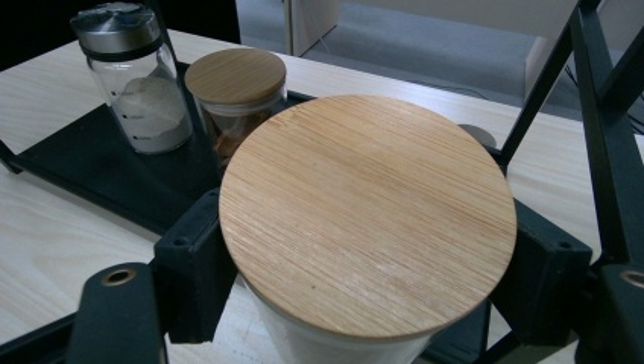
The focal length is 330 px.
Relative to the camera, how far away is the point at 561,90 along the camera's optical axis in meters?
1.602

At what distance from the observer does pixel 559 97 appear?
1554mm

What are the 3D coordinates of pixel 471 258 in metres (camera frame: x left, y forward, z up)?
(-0.027, 0.058, -0.014)

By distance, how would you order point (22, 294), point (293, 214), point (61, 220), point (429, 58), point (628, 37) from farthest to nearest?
point (429, 58), point (628, 37), point (61, 220), point (22, 294), point (293, 214)

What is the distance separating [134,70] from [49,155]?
13.1 centimetres

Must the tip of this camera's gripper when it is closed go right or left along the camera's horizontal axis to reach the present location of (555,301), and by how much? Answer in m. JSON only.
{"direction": "right", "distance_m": 0.038}

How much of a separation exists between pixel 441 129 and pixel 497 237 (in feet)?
0.092

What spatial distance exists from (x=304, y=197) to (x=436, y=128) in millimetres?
36

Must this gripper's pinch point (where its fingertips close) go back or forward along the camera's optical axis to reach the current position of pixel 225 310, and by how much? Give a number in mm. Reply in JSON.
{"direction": "forward", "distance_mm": 95}

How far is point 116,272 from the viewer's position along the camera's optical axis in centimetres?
6.3

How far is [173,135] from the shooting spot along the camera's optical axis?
0.947 feet

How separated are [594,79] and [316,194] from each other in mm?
145

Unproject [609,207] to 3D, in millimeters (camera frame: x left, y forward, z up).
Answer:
(-84, 96, -7)

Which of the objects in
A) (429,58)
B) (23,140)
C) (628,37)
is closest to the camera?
(23,140)

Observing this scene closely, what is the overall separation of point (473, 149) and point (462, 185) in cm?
1.1

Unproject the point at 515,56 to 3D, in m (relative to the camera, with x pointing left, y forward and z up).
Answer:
(-1.128, 1.905, 0.729)

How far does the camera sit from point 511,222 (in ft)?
0.206

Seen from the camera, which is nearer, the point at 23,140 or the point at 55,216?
the point at 55,216

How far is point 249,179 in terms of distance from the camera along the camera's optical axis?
68 millimetres

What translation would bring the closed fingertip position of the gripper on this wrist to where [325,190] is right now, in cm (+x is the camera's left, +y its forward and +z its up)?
(0.8, -4.6, 0.5)

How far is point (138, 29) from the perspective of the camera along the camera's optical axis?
8.89 inches

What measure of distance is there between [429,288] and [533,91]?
0.253 m

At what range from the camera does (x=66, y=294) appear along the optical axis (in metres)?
0.212

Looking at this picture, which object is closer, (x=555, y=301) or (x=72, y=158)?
(x=555, y=301)

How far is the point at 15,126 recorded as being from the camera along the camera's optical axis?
0.332 metres

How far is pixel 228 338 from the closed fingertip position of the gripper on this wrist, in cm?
13.7

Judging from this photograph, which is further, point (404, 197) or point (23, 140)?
point (23, 140)
